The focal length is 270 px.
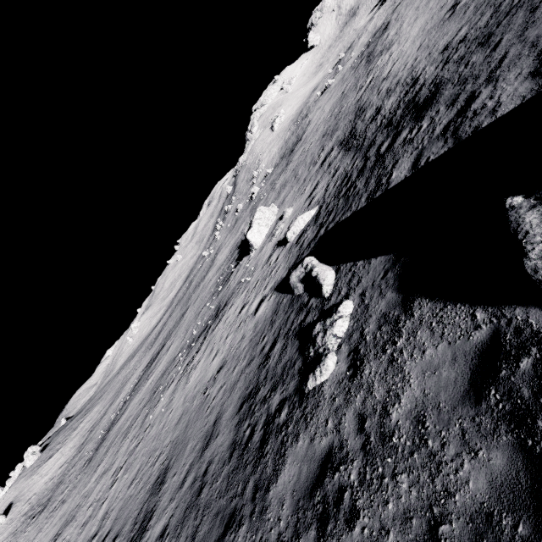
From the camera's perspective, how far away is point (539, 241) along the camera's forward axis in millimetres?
4258

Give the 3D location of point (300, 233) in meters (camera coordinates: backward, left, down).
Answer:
(-19.33, -2.08, -2.69)

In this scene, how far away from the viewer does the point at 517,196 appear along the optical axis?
5.13m

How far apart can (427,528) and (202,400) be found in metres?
14.2

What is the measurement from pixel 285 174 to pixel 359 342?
40.6m

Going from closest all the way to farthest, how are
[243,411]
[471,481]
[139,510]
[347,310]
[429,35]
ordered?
1. [471,481]
2. [347,310]
3. [243,411]
4. [139,510]
5. [429,35]

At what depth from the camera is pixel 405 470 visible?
4.59m

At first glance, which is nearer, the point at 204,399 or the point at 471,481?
the point at 471,481

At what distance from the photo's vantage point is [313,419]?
718 centimetres

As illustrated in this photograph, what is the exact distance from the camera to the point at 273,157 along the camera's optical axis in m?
75.8

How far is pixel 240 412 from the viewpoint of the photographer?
1120 centimetres

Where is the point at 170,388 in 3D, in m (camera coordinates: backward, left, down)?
(-23.83, 8.82, 10.31)

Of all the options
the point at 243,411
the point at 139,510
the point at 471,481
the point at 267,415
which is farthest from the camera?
the point at 139,510

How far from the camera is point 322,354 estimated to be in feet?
27.2

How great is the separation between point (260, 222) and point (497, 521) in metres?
27.4

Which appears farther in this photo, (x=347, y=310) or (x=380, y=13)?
(x=380, y=13)

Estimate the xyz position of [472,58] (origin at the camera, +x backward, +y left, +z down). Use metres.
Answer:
(-11.87, -8.84, -9.33)

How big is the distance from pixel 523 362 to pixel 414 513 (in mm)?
2799

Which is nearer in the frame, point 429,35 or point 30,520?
point 429,35

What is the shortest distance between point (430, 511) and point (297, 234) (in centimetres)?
1691

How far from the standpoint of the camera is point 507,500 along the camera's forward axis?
334cm

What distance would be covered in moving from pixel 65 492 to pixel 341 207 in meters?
47.8

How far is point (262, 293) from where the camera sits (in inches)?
735
